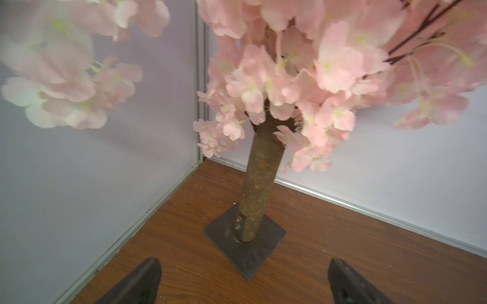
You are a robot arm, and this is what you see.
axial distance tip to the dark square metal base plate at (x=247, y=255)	16.4 centimetres
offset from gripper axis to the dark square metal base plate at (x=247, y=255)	right 0.9 centimetres and down 22.9 centimetres
